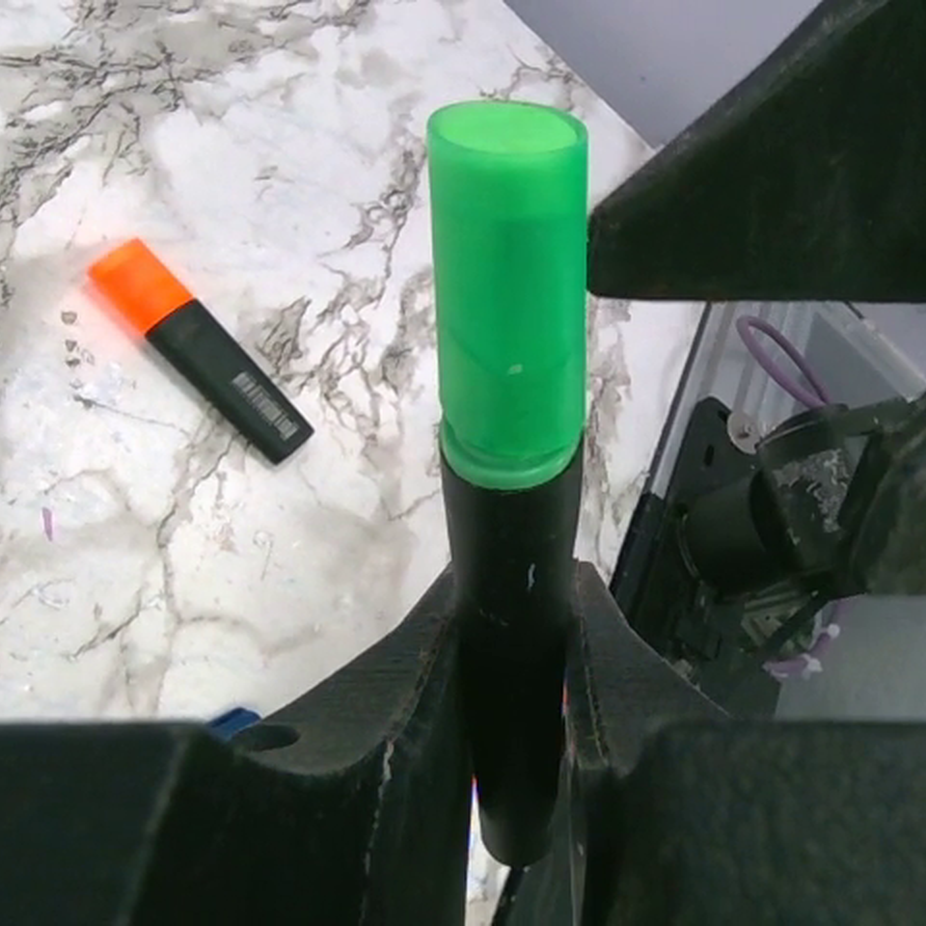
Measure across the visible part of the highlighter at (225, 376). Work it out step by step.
Real size ≈ 10.4 cm
Edges: (109, 255), (295, 448)
Size in the image = sqrt((295 - 109)^2 + (448 - 255)^2) = 268 px
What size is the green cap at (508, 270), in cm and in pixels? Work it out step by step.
Real size ≈ 3.7 cm
Edges: (508, 103), (508, 489)
Size in the image = 489 - 103 = 386 px
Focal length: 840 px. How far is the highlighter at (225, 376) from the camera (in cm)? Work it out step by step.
Depth = focal length * real size / size in the image = 840 * 10.4 / 268 = 32.6 cm
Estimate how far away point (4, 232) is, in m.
0.32
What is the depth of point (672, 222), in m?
0.12
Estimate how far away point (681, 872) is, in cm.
3.2
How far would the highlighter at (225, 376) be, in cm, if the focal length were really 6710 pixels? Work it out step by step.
Depth = focal length * real size / size in the image = 6710 * 10.4 / 268 = 260.4 cm
